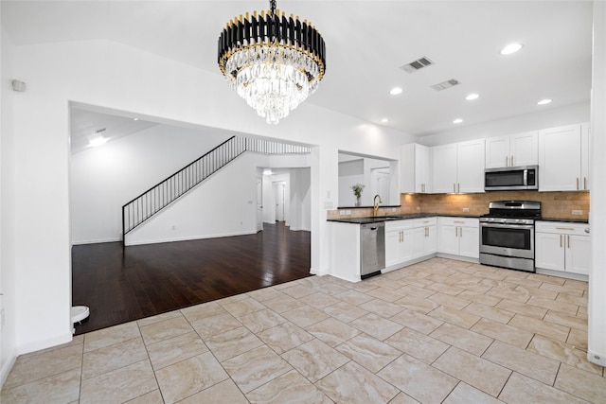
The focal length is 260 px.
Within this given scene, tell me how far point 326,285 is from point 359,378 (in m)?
2.06

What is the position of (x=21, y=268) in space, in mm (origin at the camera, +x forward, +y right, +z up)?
(2234, -2407, -566)

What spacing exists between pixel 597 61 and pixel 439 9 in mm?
1274

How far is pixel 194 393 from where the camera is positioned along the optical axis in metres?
1.78

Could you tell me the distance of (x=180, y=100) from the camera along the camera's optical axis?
9.96ft

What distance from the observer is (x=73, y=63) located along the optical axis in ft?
8.03

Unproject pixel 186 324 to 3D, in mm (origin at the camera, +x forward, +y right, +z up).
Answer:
(2762, -1235, -1290)

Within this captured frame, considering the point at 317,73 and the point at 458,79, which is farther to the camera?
the point at 458,79

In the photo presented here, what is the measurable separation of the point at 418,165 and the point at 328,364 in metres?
4.98

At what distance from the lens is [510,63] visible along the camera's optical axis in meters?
3.05

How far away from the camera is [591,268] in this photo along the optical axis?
6.93 feet

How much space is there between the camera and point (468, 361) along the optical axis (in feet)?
6.91

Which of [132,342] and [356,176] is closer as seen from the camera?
[132,342]

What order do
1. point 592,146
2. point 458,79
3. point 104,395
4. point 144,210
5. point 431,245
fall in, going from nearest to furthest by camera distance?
point 104,395
point 592,146
point 458,79
point 431,245
point 144,210

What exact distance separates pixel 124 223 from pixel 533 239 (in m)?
9.67

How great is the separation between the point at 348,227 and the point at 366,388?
2592mm

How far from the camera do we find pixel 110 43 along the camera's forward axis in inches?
103

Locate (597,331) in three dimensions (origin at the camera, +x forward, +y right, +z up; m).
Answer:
(2.08, 2.34, -1.03)

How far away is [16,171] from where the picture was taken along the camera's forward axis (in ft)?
7.28

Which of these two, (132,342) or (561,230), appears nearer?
(132,342)

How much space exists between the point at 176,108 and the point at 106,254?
15.9 ft

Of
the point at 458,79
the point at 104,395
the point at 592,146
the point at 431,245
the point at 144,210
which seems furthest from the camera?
the point at 144,210

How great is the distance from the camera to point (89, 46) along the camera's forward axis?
2516 mm
